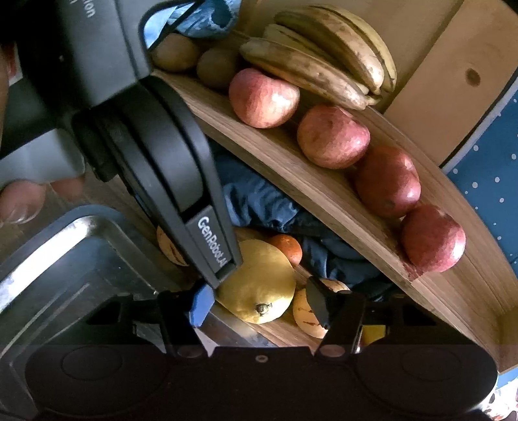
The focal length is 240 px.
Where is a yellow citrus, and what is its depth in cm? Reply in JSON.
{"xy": [259, 285], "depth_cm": 14.5}
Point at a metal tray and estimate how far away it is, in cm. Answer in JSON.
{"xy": [65, 253], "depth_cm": 13.8}
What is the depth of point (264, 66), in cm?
17.8
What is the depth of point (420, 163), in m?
0.218
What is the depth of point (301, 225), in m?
0.213
